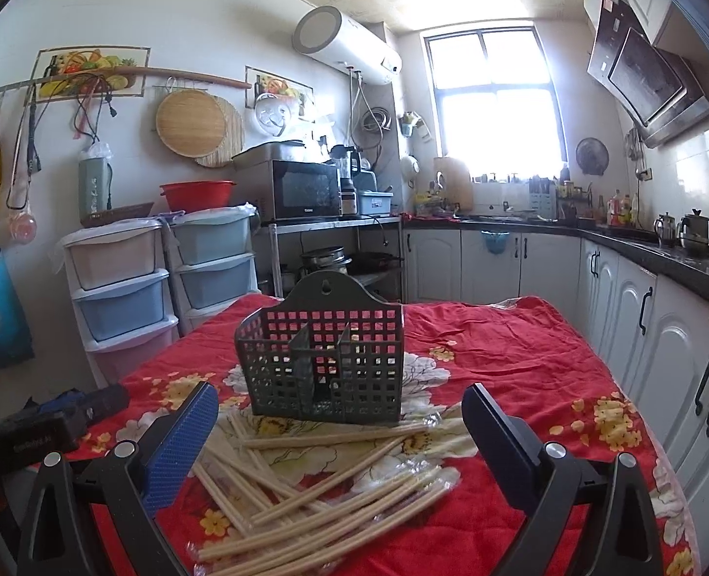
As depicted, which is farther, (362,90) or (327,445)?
(362,90)

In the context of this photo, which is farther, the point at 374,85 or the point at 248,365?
the point at 374,85

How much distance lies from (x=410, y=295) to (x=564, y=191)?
1475 mm

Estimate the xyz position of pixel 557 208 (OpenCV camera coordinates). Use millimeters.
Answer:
(1548, -619, 1846)

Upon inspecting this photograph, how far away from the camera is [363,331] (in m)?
0.347

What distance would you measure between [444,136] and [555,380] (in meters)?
2.562

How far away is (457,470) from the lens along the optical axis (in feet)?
0.734

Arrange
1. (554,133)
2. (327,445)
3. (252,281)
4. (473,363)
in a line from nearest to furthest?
(327,445)
(473,363)
(252,281)
(554,133)

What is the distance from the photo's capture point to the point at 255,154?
3.885ft

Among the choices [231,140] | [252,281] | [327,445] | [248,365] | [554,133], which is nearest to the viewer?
[327,445]

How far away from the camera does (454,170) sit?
2254mm

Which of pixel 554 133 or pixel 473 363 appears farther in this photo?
pixel 554 133

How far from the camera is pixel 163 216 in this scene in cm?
80.7

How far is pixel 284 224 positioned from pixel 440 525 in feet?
3.854

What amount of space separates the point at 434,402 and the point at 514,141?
2.498 m

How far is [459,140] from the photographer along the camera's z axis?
7.513 feet

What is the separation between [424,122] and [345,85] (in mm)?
766

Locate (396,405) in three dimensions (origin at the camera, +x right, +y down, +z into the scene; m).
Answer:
(0.044, 0.120, 0.290)

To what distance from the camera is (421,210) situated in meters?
2.433

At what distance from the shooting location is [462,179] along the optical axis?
223.8cm

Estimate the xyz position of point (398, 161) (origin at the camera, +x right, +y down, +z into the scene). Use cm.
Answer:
(36.1, -100.9, 223.9)

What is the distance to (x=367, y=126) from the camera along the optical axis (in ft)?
7.096

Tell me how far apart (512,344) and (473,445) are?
0.251 meters
